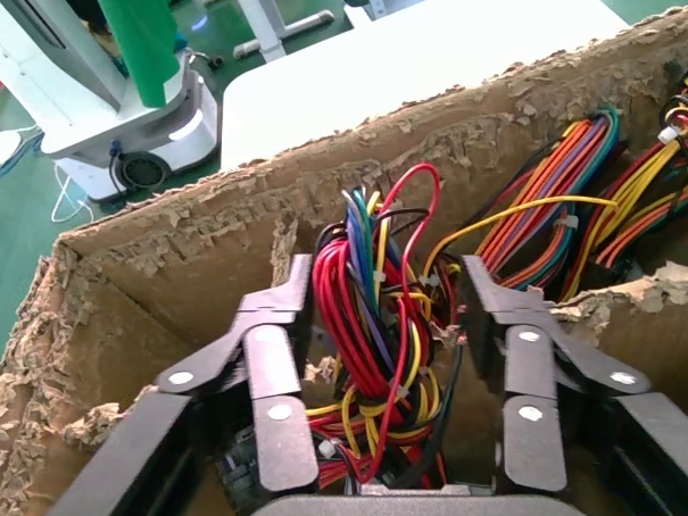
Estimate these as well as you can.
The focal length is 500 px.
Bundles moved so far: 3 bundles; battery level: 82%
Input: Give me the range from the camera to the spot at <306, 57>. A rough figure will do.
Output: Roughly 34in
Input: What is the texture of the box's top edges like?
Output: Torn, flaky and ragged
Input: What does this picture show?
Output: A black two-fingered gripper is positioned around a bundle of colourful wires in a worn cardboard box, with more wire bundles nearby.
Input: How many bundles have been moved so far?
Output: 3 bundles
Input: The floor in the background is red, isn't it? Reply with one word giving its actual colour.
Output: Green
